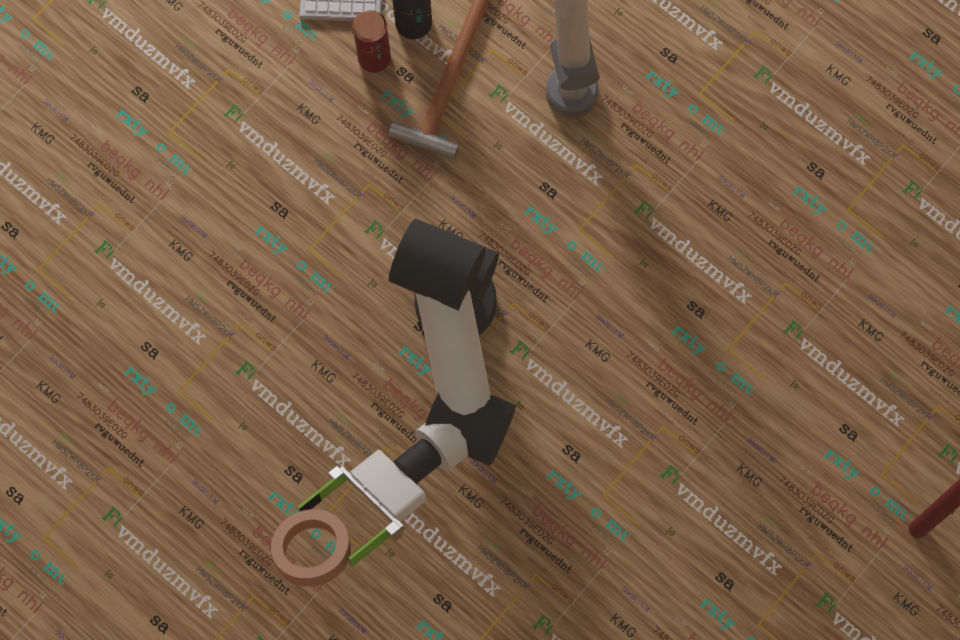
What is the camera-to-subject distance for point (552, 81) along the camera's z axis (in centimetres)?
333.6

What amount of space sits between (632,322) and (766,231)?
0.846 feet

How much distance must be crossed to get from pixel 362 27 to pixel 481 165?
0.944ft

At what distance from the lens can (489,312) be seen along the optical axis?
10.621 feet

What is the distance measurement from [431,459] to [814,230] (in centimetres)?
75.2

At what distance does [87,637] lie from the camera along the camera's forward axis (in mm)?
3146

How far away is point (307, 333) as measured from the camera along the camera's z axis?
3267 mm

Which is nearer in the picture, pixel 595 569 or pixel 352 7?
pixel 595 569

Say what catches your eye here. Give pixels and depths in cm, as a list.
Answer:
- can (372, 41): 325.4 cm

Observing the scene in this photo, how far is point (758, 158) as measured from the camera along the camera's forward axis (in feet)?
10.95

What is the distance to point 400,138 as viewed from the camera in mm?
3330

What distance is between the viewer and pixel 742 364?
3.25 m

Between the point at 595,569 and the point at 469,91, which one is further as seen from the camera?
the point at 469,91

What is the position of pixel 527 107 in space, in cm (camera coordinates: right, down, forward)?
(7.5, -33.8, 336.2)

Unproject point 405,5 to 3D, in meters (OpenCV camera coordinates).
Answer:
(-0.115, -0.486, 3.268)

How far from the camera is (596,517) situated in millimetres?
3188

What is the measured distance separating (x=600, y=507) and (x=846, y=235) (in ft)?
1.90
